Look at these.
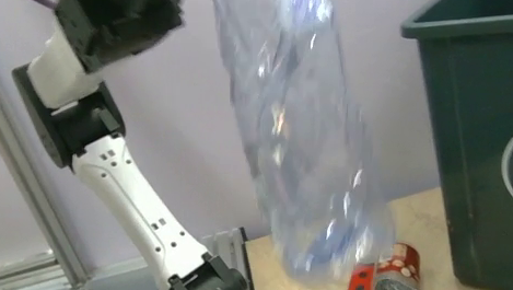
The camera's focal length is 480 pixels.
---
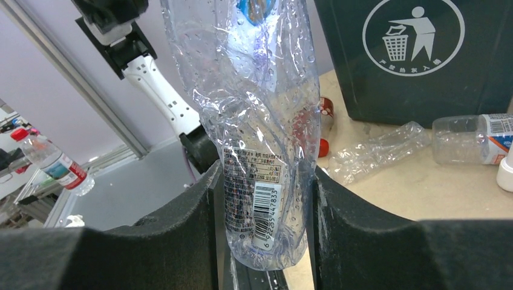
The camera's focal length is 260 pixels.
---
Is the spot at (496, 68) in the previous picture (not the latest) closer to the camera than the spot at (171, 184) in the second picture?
Yes
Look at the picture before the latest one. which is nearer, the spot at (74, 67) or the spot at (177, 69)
The spot at (74, 67)
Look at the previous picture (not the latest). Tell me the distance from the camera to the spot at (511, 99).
383 mm
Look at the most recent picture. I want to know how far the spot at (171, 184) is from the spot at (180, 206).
619 mm
